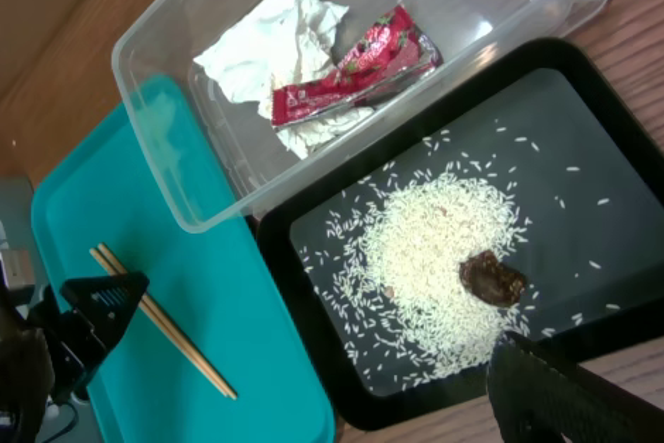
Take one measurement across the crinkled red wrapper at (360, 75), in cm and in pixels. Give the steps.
Actual size: about 12.4 cm
Endpoints: (286, 127), (422, 33)
Apparent size = sqrt((422 - 286)^2 + (127 - 33)^2) = 165 px
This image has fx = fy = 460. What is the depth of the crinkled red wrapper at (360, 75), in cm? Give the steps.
Depth = focal length * actual size / apparent size = 460 * 12.4 / 165 = 34.6 cm
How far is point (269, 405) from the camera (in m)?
0.430
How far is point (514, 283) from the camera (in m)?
0.320
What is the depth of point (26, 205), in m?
0.613
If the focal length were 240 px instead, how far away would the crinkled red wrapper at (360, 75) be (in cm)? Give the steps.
Depth = focal length * actual size / apparent size = 240 * 12.4 / 165 = 18.0 cm
